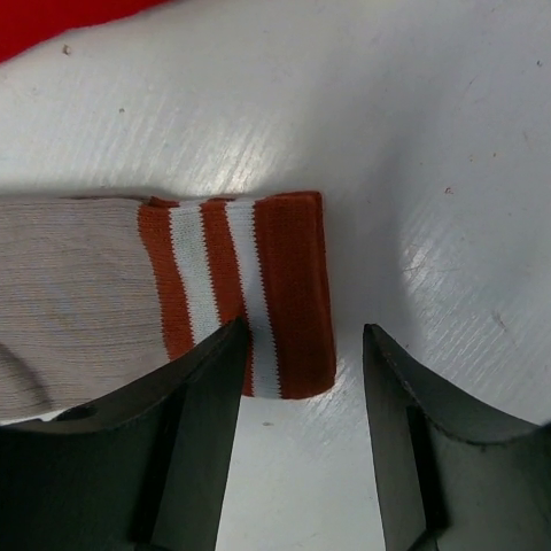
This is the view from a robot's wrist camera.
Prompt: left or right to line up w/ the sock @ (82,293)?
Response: Left.

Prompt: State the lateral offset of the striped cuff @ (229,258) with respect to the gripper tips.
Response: 2 centimetres left.

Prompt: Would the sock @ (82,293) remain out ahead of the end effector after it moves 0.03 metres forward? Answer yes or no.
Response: No.

